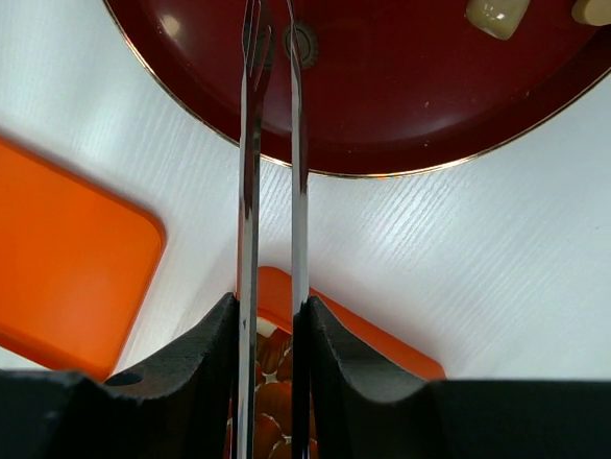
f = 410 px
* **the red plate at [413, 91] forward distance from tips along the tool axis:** 13.7 centimetres
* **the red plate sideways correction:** Right: 7.9 centimetres
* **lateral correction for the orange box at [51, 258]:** Left: 17.6 centimetres
